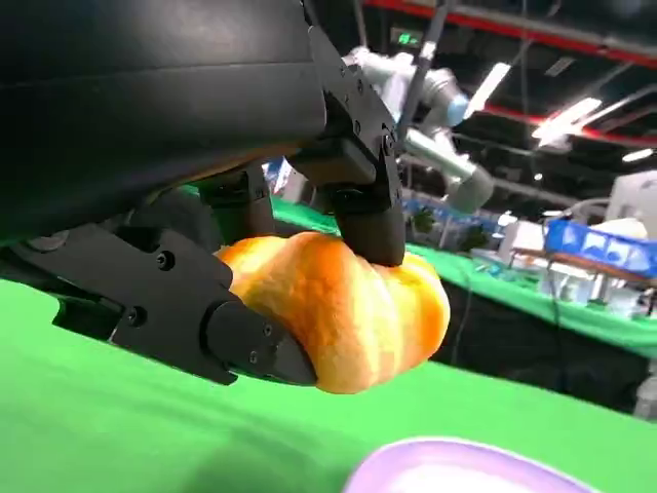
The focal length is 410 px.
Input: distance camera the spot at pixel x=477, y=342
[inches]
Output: Estimated at 33.3 inches.
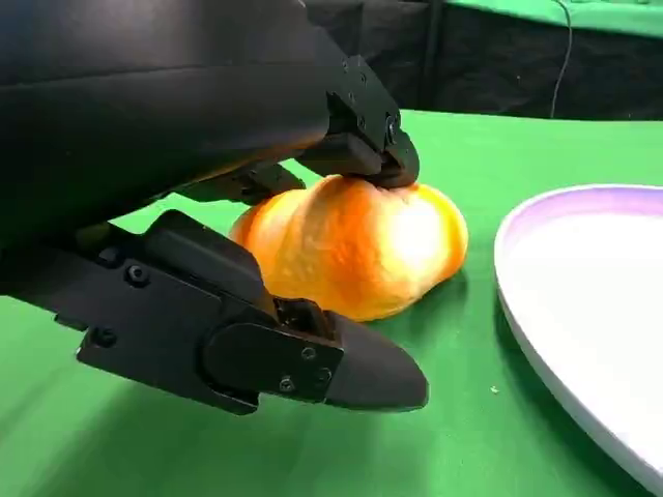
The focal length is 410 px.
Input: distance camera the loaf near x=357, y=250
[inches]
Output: Estimated at 5.2 inches.
